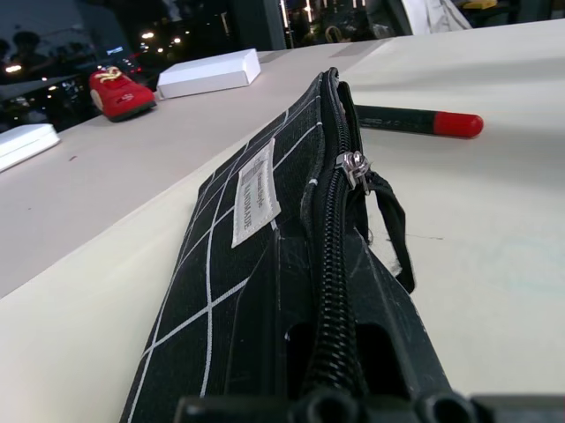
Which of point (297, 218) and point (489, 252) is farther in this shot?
point (489, 252)

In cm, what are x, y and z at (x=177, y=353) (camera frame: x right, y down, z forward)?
(-4.1, 5.6, 13.3)

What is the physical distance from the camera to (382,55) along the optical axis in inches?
21.90

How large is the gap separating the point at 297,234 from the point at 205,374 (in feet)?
0.210

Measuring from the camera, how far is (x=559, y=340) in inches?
5.06

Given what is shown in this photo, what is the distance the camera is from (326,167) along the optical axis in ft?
0.358

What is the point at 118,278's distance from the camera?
0.713ft

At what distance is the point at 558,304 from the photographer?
0.141m

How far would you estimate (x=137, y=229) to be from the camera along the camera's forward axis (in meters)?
0.264

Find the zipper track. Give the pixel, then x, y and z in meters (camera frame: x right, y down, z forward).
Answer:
(335, 264), at (0.011, 0.011, 0.071)

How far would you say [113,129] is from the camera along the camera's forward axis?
1.759 feet

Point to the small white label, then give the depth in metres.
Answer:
(253,191), 0.159 metres

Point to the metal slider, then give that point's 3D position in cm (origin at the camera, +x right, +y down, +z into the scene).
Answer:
[354,167], at (2.1, -1.3, 10.3)

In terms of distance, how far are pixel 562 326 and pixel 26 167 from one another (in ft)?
1.938

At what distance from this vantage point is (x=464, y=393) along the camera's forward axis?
0.393 feet

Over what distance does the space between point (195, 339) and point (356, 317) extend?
0.281ft

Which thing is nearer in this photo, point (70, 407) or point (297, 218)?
point (297, 218)

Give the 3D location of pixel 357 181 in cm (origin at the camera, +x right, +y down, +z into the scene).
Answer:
(2.1, -0.8, 10.1)

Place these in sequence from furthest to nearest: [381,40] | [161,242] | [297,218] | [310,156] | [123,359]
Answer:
1. [381,40]
2. [161,242]
3. [123,359]
4. [310,156]
5. [297,218]

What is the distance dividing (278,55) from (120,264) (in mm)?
677
